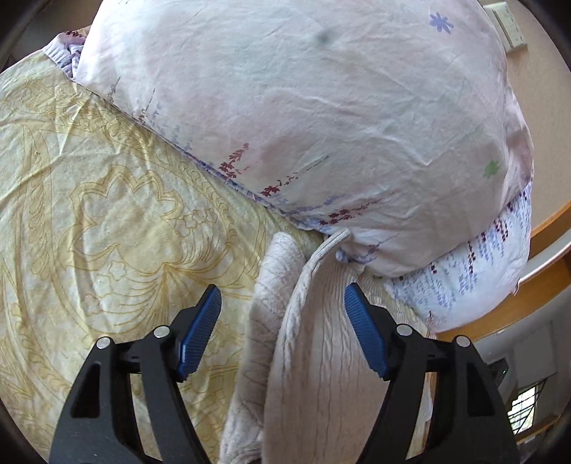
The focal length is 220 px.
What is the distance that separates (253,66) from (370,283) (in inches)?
11.89

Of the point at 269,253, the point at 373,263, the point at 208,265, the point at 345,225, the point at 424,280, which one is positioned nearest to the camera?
the point at 208,265

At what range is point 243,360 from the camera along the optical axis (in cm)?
12.1

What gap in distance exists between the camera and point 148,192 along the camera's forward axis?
0.126 m

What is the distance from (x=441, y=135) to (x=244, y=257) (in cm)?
17.0

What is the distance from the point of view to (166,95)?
0.336 ft

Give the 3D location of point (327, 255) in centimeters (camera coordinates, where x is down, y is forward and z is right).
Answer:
(1.9, 18.6, 3.7)

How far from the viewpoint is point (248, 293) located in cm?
15.5

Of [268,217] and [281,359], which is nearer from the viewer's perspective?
[281,359]

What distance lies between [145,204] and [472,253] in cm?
47.9

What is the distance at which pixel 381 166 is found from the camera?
133mm

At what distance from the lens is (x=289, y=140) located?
0.124 m

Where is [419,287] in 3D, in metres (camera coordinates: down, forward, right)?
(0.105, 0.355, 0.260)

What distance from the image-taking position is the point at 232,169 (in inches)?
6.10

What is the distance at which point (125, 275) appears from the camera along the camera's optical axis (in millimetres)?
95

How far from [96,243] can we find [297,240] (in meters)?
0.176

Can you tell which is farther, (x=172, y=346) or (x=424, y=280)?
(x=424, y=280)

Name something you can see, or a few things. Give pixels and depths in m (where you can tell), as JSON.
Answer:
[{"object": "yellow patterned bedspread", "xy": [106, 221], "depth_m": 0.098}, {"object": "sweater", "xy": [321, 338], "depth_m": 0.164}, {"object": "large pillow", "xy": [321, 125], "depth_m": 0.115}, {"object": "socket plate", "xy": [508, 25]}]
